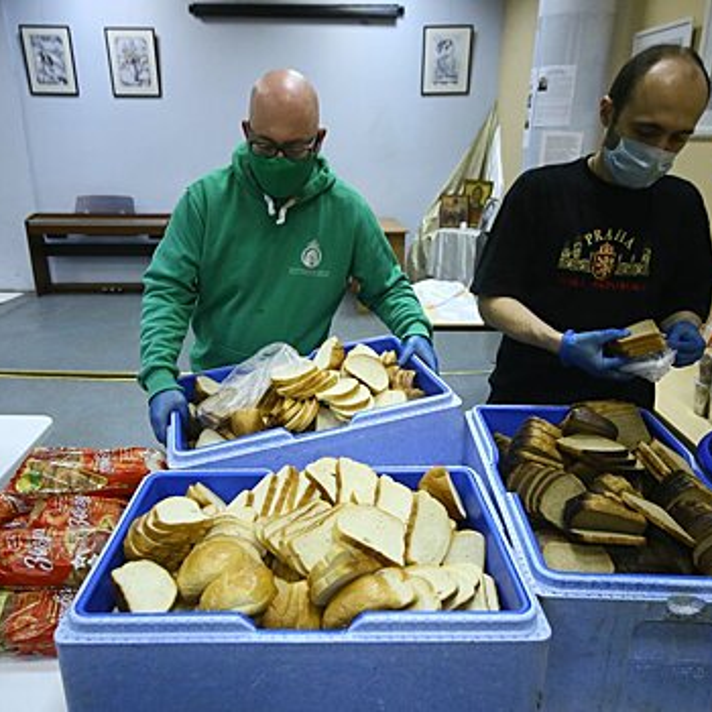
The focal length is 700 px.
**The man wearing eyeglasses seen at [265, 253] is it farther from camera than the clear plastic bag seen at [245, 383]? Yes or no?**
yes

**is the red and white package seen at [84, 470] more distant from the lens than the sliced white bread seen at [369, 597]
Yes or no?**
yes

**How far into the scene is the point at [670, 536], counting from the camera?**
0.94 meters

